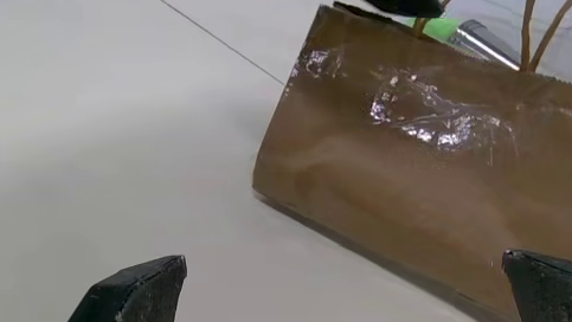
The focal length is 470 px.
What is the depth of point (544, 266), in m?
0.087
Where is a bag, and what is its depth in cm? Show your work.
Location: (447, 179)
Opposite edges: (388, 263), (489, 62)
Size in the image = √((489 - 388)² + (263 - 62)²) = 225 px
True size ≈ 12.8 cm
Depth = focal length × true size / size in the image = 470 × 12.8 / 225 = 26.7 cm
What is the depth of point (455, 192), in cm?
26.3
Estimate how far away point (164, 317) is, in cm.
8.9
